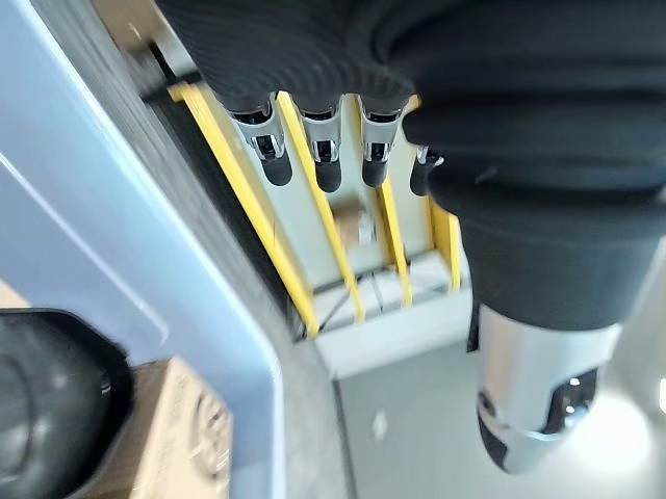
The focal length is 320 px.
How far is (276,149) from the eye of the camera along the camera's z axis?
0.17m

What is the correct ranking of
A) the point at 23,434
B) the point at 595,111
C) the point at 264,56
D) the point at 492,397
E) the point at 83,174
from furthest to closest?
the point at 83,174 → the point at 23,434 → the point at 492,397 → the point at 264,56 → the point at 595,111

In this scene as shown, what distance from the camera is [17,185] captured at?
20.8 cm

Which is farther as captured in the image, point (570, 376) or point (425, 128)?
point (570, 376)

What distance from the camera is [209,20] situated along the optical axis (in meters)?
0.07

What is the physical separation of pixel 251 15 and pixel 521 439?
142 mm

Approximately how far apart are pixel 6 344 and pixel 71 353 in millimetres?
37

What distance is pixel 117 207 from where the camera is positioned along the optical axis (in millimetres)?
241

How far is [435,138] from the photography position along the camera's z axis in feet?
0.21

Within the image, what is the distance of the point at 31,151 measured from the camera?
0.20 meters

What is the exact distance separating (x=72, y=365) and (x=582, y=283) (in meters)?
0.26

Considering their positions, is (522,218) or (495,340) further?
(495,340)

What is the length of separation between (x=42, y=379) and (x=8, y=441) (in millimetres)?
34

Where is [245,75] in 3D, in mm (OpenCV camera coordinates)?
(-23, -46, 78)

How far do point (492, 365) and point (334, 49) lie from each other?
9.4 cm

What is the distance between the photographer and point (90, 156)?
0.22m

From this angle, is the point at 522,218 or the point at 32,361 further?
the point at 32,361

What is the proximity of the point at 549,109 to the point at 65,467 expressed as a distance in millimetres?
258

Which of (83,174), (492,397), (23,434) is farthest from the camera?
(83,174)

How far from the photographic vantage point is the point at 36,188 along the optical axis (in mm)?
213

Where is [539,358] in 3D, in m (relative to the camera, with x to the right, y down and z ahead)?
(0.053, 0.024, 0.087)

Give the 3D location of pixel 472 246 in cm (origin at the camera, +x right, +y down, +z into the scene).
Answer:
(3.1, -0.5, 7.7)

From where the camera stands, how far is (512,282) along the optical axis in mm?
75
